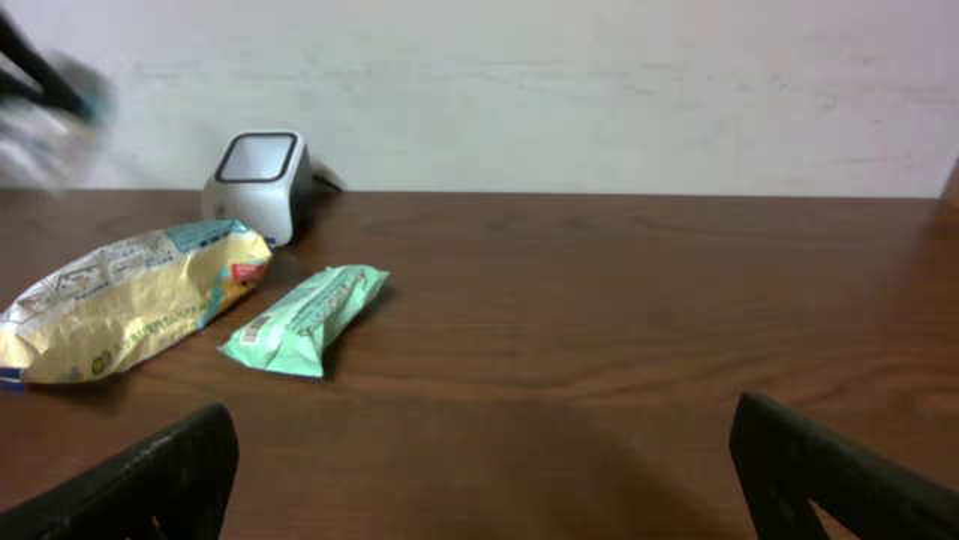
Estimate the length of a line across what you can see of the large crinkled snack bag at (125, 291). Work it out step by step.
Physical span ~ 8.1 cm
Edge pixels: (102, 248), (157, 351)
Apparent span = sqrt((157 - 102)**2 + (351 - 248)**2) = 117 px
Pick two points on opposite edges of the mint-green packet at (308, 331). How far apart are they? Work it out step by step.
Physical span ~ 12.6 cm
Edge pixels: (258, 368), (387, 273)
Apparent span = sqrt((387 - 258)**2 + (368 - 273)**2) = 160 px
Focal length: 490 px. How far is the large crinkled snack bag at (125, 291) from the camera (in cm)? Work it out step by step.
Distance from the camera = focal length * physical span / apparent span = 490 * 8.1 / 117 = 33.9 cm
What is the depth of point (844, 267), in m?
0.45
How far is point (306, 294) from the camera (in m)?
0.36
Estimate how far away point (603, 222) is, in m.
0.53
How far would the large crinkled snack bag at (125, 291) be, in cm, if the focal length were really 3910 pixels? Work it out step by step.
Distance from the camera = focal length * physical span / apparent span = 3910 * 8.1 / 117 = 270.7 cm
